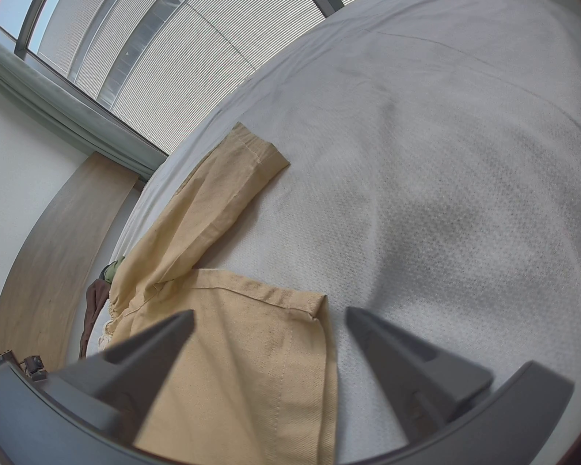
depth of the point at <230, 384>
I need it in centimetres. 9.9cm
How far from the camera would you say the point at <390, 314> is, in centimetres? 7.2cm
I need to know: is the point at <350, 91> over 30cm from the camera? No
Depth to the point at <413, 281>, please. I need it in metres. 0.072m
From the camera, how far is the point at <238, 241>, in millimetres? 157mm
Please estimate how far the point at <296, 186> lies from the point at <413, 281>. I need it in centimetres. 10.1cm
